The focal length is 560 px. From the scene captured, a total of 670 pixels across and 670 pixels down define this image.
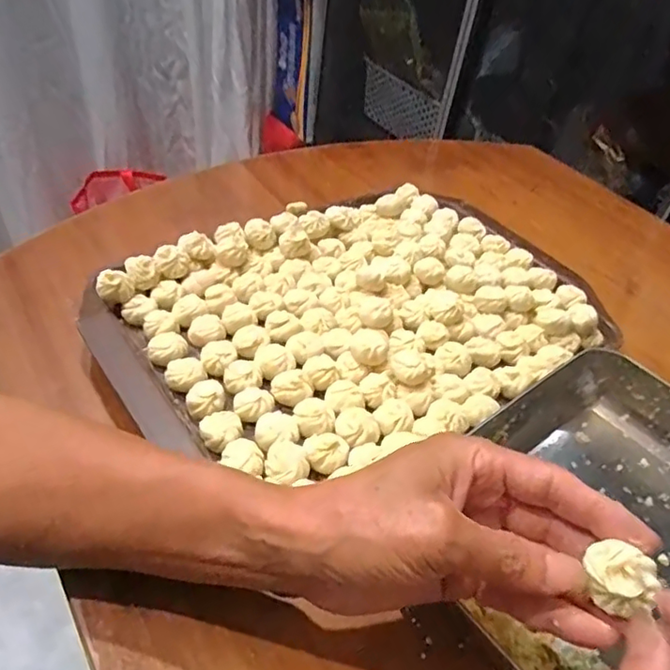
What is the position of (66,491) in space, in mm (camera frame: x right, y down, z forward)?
(-131, 76, 274)

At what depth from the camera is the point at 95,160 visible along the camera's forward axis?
145.2 cm

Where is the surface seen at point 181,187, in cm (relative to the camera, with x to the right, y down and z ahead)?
(-16.5, -15.9, 60.4)

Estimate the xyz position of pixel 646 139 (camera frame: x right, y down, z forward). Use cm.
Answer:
(54.1, -34.0, 97.7)

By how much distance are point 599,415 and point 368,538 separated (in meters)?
0.301

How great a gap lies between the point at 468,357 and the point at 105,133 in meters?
1.312

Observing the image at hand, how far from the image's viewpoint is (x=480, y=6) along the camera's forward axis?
963 mm

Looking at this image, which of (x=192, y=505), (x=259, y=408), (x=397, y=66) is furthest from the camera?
(x=397, y=66)

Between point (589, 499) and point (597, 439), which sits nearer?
point (589, 499)

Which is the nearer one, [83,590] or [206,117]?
[83,590]

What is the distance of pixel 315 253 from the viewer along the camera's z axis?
53.0 cm

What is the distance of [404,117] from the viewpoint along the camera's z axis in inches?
53.11

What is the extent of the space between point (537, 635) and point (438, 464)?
0.138 m

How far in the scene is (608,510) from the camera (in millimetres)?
242

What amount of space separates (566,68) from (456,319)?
73.8 centimetres

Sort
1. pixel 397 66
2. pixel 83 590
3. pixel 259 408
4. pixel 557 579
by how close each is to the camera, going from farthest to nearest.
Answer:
pixel 397 66
pixel 259 408
pixel 83 590
pixel 557 579

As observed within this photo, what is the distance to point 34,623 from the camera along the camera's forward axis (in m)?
1.042

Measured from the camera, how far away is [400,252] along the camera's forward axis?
0.528 meters

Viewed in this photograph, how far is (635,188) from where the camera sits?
1.028 meters

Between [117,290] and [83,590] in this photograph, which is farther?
[117,290]

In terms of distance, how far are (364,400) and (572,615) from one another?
0.200m

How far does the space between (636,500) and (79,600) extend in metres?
0.364

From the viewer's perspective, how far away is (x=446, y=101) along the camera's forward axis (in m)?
1.063
